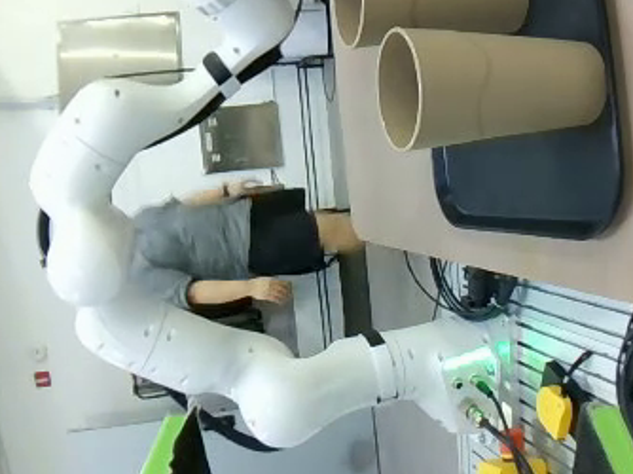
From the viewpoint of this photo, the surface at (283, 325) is 437.5 cm away.
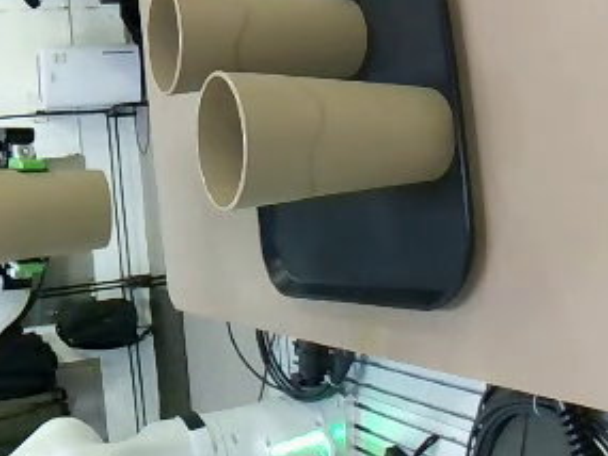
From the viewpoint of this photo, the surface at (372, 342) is 63.7 cm away.
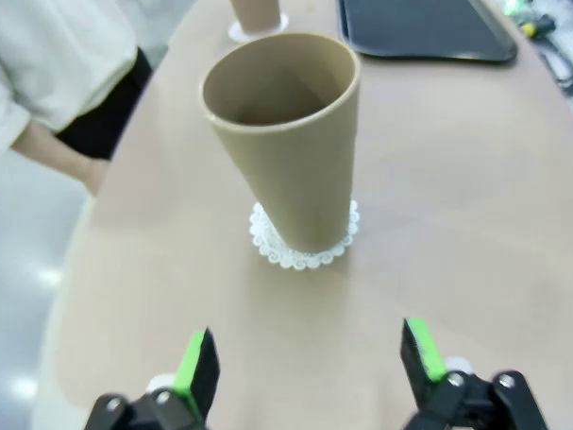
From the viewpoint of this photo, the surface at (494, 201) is 28.2 cm away.
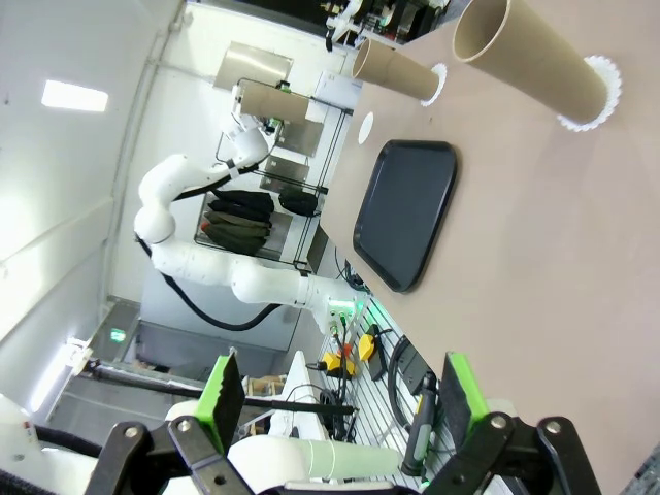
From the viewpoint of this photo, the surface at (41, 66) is 160.3 cm away.
